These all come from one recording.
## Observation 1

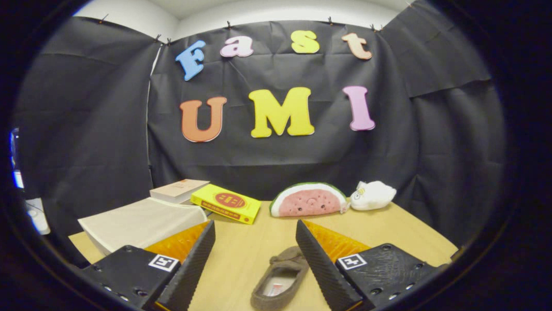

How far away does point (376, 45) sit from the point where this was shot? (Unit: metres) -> 0.805
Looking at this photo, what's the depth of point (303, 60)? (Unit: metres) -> 0.879
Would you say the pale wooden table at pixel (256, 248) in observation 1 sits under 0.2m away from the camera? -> nope
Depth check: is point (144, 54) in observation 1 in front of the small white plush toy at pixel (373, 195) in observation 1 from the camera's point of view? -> nope
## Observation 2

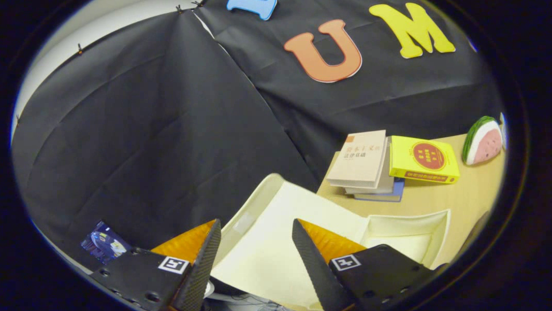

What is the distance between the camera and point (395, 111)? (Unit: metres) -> 0.607
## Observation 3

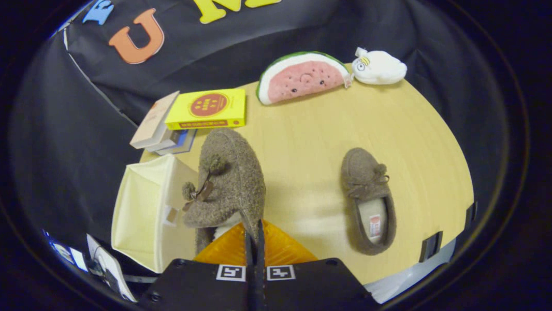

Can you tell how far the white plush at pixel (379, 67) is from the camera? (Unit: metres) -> 0.376
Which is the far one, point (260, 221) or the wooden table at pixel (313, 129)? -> wooden table at pixel (313, 129)
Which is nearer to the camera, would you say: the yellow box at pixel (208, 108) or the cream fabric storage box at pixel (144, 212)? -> cream fabric storage box
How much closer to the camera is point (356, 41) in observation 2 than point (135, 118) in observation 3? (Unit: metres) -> 0.321
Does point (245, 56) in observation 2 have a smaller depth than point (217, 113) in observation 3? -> nope
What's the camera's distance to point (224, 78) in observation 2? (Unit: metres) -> 0.775
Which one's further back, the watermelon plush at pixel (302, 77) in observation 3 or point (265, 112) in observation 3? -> point (265, 112) in observation 3
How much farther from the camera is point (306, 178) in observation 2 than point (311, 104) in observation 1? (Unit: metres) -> 0.215
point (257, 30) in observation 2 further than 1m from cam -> nope
